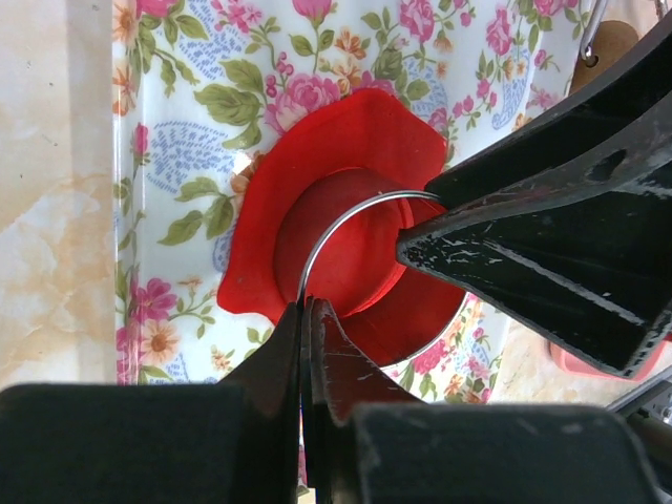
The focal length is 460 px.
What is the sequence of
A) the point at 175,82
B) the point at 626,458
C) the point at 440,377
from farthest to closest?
1. the point at 440,377
2. the point at 175,82
3. the point at 626,458

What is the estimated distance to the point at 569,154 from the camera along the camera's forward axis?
0.15 m

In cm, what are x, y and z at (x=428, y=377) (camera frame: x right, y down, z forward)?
(5.3, 7.2, 26.3)

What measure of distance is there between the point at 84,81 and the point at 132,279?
62 millimetres

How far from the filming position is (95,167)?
0.13m

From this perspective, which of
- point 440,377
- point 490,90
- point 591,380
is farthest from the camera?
point 591,380

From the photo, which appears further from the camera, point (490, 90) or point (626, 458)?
point (490, 90)

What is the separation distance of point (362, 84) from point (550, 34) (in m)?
0.12

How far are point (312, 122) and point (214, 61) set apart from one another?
4.1cm

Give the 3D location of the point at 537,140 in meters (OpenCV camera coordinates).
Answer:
(0.066, -0.037, 0.152)

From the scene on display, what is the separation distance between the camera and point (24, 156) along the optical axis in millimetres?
119

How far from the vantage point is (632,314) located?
0.418 feet

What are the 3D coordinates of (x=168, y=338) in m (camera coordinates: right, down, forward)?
(-0.060, 0.031, 0.159)

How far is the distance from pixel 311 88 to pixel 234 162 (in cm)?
3.9

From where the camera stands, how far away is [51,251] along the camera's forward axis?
0.425 feet

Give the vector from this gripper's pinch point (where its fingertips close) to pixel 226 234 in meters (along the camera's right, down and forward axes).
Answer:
(-0.030, -0.025, 0.012)

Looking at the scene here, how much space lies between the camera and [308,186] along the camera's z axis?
17.2cm

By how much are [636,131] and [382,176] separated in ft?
0.30

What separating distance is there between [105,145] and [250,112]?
0.05 meters

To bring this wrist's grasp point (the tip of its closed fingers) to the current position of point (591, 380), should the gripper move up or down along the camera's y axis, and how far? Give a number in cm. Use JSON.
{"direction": "down", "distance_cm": 9.7}

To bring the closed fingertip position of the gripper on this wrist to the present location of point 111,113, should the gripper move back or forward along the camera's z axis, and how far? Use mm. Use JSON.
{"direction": "back", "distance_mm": 20}

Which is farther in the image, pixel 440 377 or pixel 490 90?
pixel 440 377

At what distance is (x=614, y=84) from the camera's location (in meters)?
0.13

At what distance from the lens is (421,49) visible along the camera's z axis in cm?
18.8

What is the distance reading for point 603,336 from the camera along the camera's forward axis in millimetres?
139

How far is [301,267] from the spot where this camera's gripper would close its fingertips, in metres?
0.02

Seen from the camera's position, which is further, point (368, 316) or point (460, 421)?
point (368, 316)
